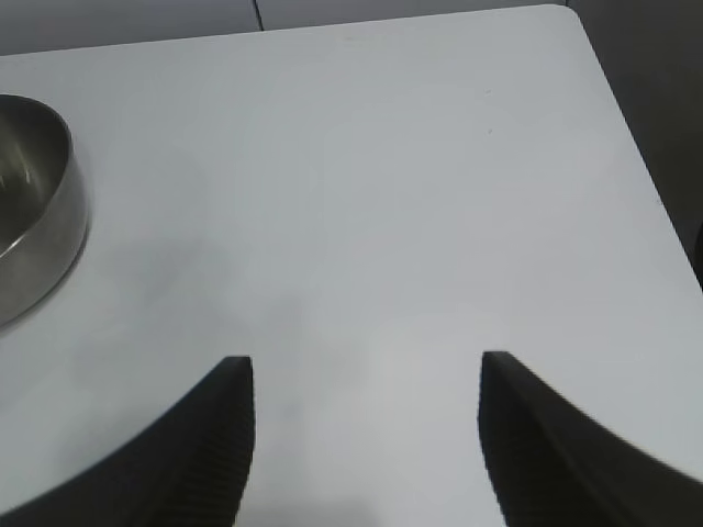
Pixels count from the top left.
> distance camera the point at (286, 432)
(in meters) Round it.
0.33 m
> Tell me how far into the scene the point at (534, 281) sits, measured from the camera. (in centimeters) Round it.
38 cm
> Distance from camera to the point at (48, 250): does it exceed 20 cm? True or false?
true
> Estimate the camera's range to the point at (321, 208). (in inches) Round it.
18 in
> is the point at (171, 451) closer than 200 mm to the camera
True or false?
true
